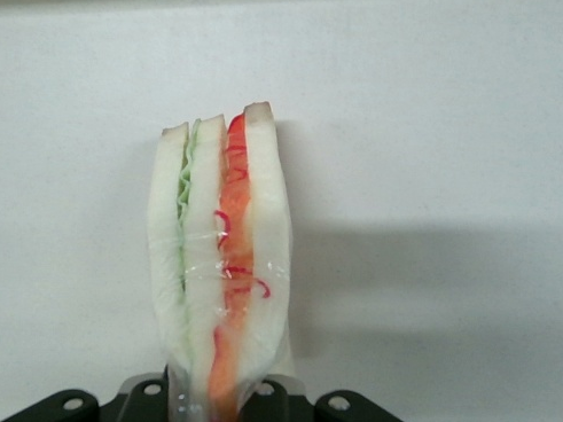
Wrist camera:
* **the sandwich at (221, 241) camera distance:** 0.15 m.
* **the tray at (460, 161) depth value:** 0.21 m.
* **farther object (the spot at pixel (506, 393) | the spot at pixel (242, 311)):** The spot at pixel (506, 393).
* **depth reading for the spot at pixel (540, 180):** 0.21 m.
* **the spot at pixel (310, 94) camera distance:** 0.21 m.
* **the spot at pixel (57, 186) camera range:** 0.22 m.
